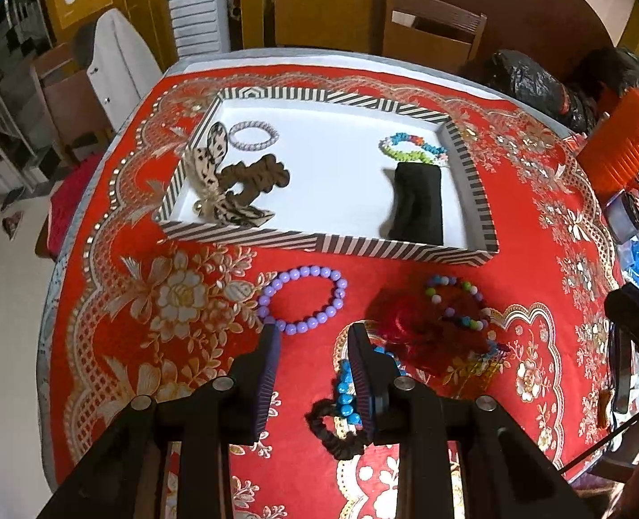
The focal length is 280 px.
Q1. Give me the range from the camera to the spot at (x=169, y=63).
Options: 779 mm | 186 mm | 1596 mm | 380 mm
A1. 779 mm

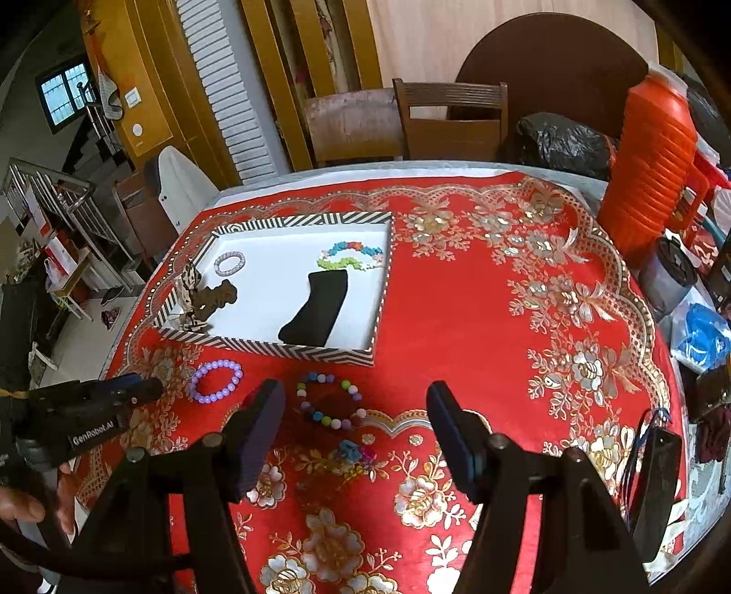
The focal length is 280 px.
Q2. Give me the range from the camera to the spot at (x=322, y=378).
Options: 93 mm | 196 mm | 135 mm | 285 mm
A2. 285 mm

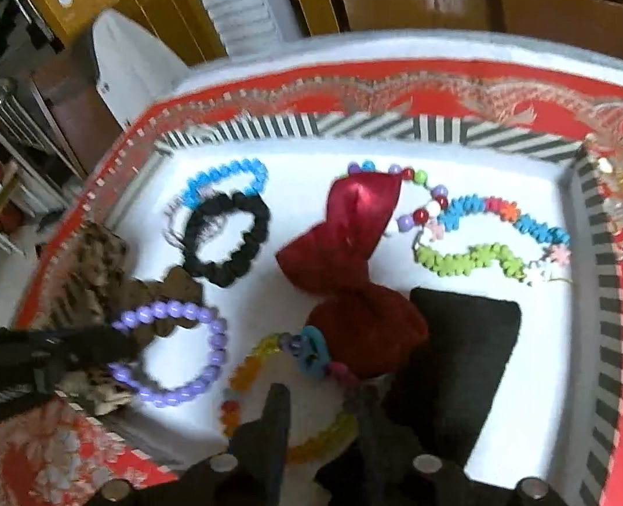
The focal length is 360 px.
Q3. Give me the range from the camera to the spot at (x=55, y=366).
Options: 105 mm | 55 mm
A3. 105 mm

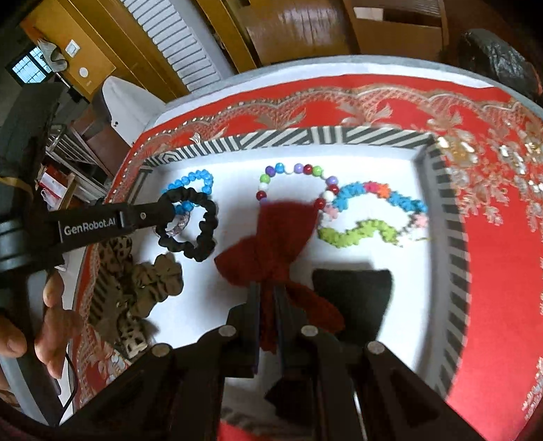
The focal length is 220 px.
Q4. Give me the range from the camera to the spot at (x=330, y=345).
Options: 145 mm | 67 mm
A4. 67 mm

